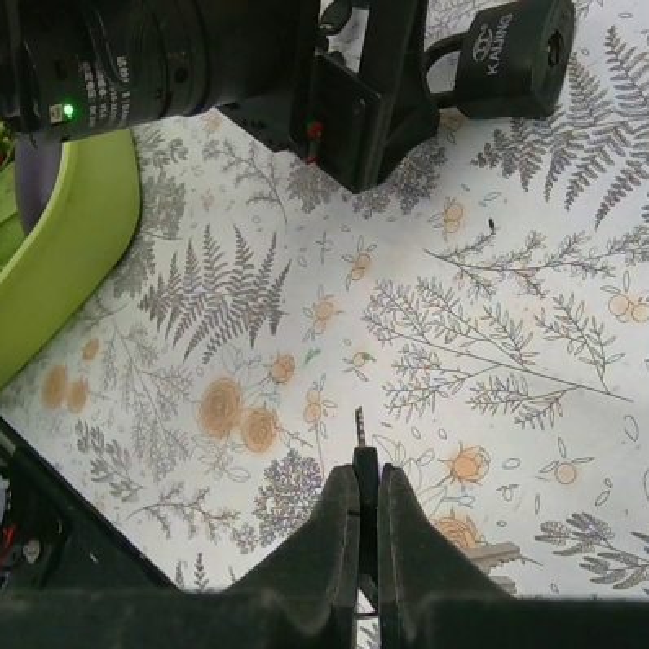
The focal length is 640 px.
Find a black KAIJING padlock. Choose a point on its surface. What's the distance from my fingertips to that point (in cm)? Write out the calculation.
Where the fingertips would meet: at (372, 481), depth ≈ 14.9 cm
Black KAIJING padlock: at (517, 44), depth ≈ 30.1 cm
Forward = object depth - fingertip depth = 30.1 - 14.9 = 15.2 cm
Right of the fingertips ≈ 6.7 cm
Down from the fingertips ≈ -18.7 cm
Straight-line distance = √(forward² + right² + down²) = √(15.2² + 6.7² + (-18.7)²) = 25.0 cm
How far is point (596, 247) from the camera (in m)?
0.289
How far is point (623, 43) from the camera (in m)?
0.300
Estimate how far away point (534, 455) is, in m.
0.287
